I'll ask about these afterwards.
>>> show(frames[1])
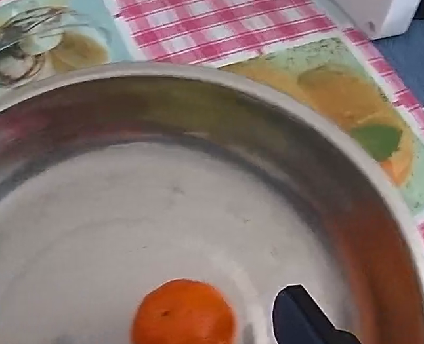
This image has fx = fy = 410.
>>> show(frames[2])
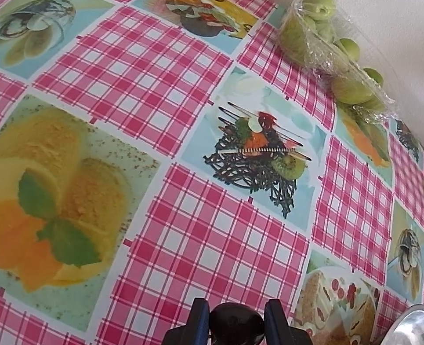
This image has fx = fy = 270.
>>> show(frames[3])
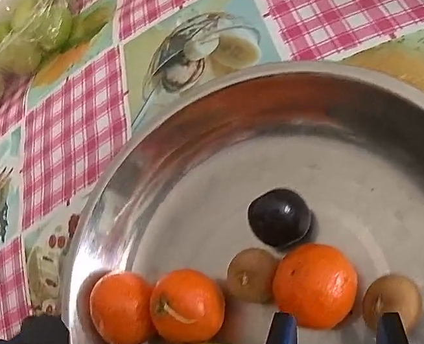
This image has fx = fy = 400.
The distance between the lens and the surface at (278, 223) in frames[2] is 19.7cm.
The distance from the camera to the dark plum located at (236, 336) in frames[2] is 10.2cm.
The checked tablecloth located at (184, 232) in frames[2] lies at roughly 16.5cm from the camera.
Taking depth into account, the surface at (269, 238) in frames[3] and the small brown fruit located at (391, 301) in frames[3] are 6.4cm apart.
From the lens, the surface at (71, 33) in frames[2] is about 18.8cm away.
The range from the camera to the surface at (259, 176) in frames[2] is 20.8cm.
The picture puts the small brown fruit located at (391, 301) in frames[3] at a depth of 13.8cm.
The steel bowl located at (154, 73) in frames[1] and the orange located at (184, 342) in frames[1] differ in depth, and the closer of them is the orange.
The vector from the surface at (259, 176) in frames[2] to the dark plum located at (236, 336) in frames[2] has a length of 12.9cm.
